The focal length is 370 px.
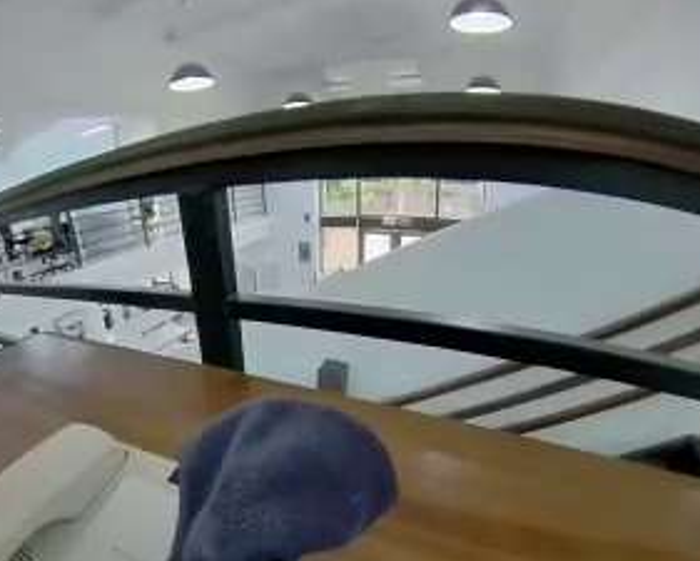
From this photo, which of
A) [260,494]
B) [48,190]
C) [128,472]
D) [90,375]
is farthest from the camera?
[48,190]

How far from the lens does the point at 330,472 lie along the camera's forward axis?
10.5 centimetres

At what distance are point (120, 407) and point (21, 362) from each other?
27.9cm

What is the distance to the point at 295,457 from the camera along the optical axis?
0.104 meters

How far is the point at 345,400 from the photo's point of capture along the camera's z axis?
39.4 centimetres

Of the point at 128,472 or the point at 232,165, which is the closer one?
the point at 128,472

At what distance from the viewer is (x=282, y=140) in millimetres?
407

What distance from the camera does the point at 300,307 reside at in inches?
19.14

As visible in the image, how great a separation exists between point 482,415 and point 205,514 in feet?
7.523

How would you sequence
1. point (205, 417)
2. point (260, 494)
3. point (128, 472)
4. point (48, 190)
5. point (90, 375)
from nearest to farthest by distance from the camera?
point (260, 494)
point (128, 472)
point (205, 417)
point (90, 375)
point (48, 190)

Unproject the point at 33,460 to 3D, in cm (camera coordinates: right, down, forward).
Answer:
(-17.3, 9.4, 14.3)

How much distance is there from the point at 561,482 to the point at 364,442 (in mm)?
279

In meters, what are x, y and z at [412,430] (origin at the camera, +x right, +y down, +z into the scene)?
(0.064, 0.138, 0.351)

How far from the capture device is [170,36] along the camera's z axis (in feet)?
17.373

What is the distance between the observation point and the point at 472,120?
1.172ft

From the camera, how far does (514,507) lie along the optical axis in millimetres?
265

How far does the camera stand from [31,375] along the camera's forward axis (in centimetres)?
40.4

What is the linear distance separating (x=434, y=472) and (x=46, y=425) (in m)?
0.409

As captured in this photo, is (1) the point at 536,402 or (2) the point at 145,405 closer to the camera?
(2) the point at 145,405

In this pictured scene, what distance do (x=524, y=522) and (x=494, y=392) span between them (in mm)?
2004

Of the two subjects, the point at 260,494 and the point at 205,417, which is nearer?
the point at 260,494

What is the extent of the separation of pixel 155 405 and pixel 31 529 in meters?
0.251

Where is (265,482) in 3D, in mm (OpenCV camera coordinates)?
(-22, 58, 97)
